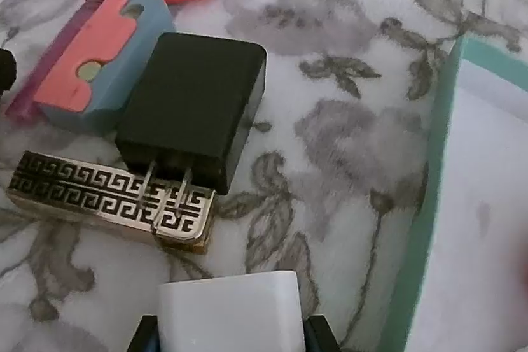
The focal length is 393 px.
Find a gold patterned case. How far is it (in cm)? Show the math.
Position in the image: (110, 198)
Opposite edges: (105, 222), (117, 168)
Size in the image = √((117 - 105)² + (222 - 168)²) = 55 px
True size ≈ 2.0 cm
Distance = focal length · true size / size in the image = 393 · 2.0 / 55 = 14.3 cm
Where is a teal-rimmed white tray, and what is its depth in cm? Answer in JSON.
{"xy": [441, 144], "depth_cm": 11.9}
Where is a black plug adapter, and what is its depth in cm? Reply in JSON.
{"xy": [192, 109], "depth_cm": 12.5}
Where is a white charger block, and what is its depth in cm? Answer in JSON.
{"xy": [232, 348], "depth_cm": 10.1}
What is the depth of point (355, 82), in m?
0.159
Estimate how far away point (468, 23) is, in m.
0.167
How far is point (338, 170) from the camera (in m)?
0.147
